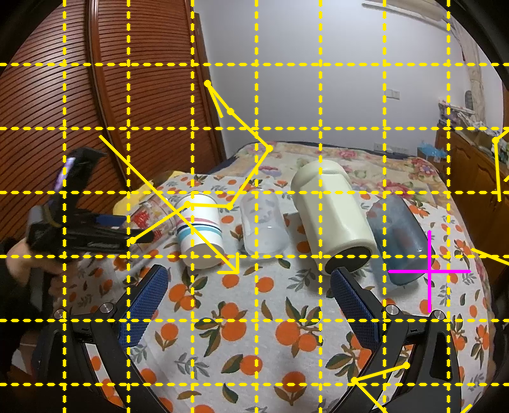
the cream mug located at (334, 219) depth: 19 cm
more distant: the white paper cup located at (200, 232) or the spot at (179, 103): The spot at (179, 103)
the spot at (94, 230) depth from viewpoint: 15 cm
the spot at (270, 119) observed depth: 202 cm
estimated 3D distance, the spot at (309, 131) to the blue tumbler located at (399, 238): 203 cm
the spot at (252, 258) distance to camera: 25 cm
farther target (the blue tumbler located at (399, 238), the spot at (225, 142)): The spot at (225, 142)
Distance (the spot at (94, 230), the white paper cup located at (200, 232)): 12 cm
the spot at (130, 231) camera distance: 21 cm
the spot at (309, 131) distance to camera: 193 cm
